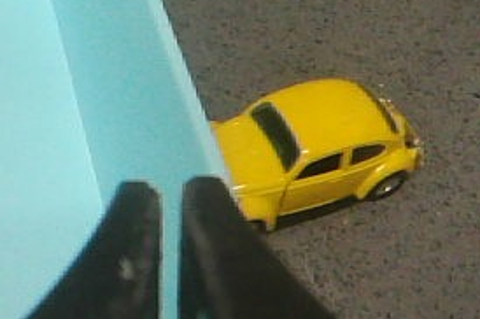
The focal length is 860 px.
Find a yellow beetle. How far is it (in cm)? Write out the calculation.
Pixel: (317, 142)
Endpoints: (299, 85), (337, 198)
Apparent size = √((337 − 299)² + (198 − 85)²) = 119 px
Physical size ≈ 4.6 cm
Distance = focal length × physical size / apparent size = 860 × 4.6 / 119 = 33.2 cm
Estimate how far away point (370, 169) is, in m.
0.338
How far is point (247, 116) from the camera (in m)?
0.332
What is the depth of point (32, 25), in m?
0.391
